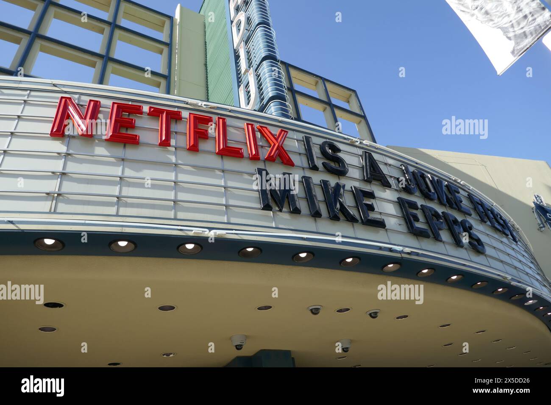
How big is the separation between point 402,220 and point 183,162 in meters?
4.68

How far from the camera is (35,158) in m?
5.84

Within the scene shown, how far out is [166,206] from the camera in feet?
19.6

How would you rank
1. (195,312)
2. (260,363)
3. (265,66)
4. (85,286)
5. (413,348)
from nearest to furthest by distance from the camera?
(85,286) < (195,312) < (260,363) < (413,348) < (265,66)

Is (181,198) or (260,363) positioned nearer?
(181,198)

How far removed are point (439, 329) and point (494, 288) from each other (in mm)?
1910

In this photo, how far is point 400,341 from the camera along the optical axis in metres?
10.6

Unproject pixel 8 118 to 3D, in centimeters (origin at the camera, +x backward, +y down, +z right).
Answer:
(-626, -139, -439)

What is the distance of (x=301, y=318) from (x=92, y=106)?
589cm

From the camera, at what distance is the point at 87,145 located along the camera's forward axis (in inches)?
244

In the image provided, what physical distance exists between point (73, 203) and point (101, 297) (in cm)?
184

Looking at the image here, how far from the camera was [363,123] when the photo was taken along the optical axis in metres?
22.0

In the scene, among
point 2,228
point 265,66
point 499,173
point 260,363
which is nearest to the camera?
point 2,228

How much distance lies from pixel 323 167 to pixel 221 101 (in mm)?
9792

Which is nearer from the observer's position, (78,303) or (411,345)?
(78,303)

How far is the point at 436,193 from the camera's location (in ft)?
31.7

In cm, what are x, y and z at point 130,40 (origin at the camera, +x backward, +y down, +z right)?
(-1659, -706, -632)

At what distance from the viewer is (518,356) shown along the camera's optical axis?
1341 cm

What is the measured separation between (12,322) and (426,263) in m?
7.86

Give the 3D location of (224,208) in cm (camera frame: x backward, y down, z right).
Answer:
(-632, 10, -85)

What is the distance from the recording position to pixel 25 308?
657 centimetres

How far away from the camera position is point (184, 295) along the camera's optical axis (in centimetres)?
675

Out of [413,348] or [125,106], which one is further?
[413,348]
